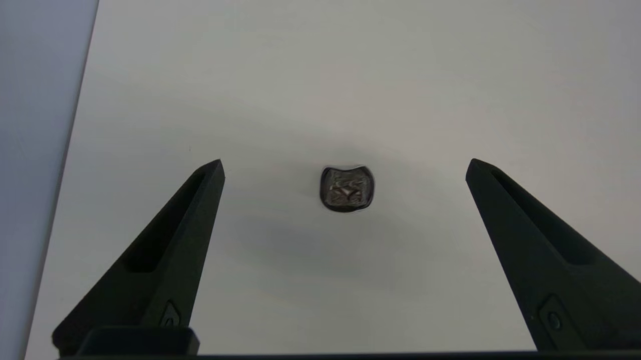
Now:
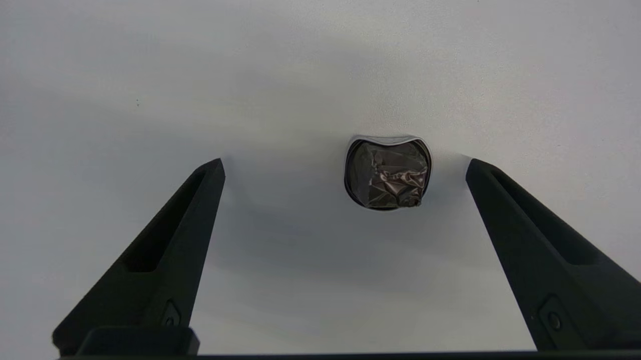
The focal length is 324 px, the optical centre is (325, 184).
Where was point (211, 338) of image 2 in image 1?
[228, 317]
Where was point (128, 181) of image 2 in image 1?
hidden
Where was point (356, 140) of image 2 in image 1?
[326, 168]
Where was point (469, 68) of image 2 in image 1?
[392, 124]
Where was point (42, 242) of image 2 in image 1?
[114, 245]
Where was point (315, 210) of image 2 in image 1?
[302, 216]
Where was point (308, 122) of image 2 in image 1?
[296, 158]
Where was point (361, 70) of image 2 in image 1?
[328, 127]
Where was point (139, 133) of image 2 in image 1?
[189, 168]
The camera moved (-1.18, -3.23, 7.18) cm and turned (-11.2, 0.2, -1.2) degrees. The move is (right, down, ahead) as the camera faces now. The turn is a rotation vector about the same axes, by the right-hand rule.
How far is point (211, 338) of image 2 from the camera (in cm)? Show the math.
In image 1: (228, 317)
Lens distortion: small
Without the rotation = (228, 317) rotated by (11.2, -0.2, 1.2) degrees = (230, 246)
Parallax in y = 246 − 338 = -92 px
Pixels from centre = 246 − 184 = 62 px
Depth = (focal length × move down − pixels from centre × move ahead) ÷ parallax = (324 × (-3.23) − 62 × 7.18) ÷ (-92) = (-1046.52 − 445.16) ÷ (-92) = -1491.68 ÷ (-92) = 16.2 cm
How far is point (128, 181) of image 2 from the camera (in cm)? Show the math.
In image 1: hidden, so can't triangulate
Depth by eye ≈ 14.1 cm
